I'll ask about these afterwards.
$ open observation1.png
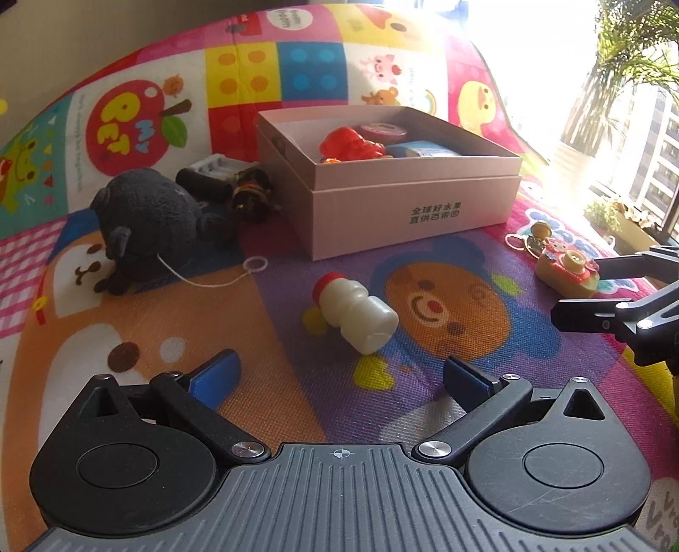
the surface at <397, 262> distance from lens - 22.4cm
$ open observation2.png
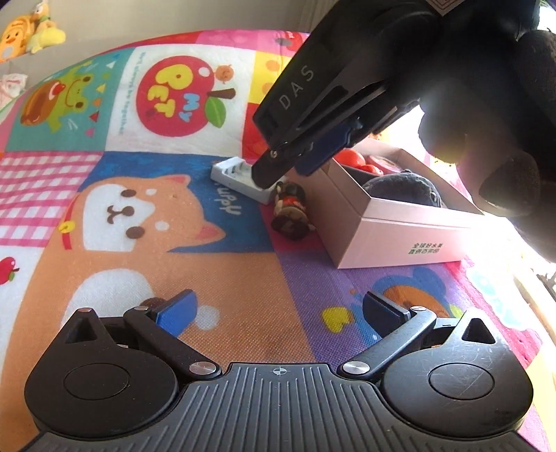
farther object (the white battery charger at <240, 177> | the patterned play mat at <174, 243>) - the white battery charger
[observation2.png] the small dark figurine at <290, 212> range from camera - 22.9cm
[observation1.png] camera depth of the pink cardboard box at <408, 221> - 22.6cm
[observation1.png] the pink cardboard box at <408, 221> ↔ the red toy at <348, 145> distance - 12.2cm
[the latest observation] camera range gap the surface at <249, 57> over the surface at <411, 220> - 14.3cm
